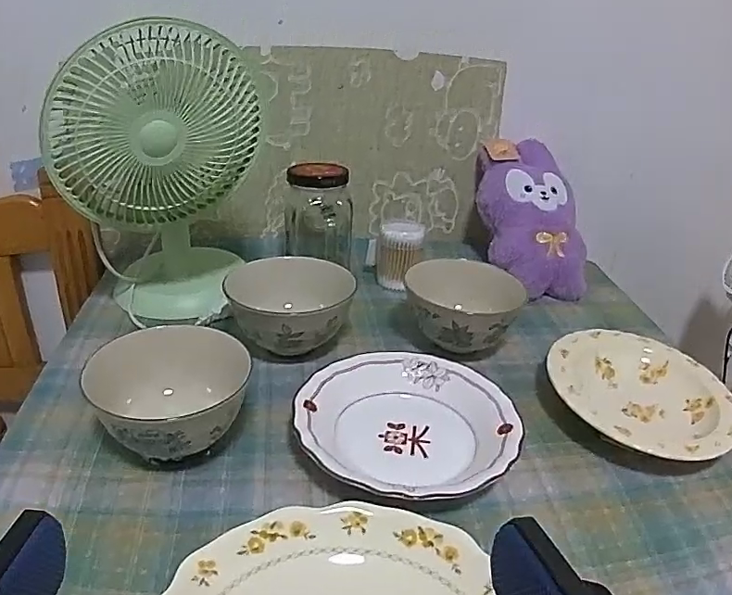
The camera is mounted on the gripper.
Is a purple plush toy visible? Reply YES or NO.
YES
Where along the depth axis is the tape measure, counting from the camera? Answer in a sentence. Write "None" for anything that's not in the picture.
None
Locate the green fan and estimate the distance from the camera (inches). Write "None" for anything that's not in the picture.
(154, 157), 19 inches
Estimate the camera's range to the spot at (427, 583). Tell me briefly.
About 12 inches.
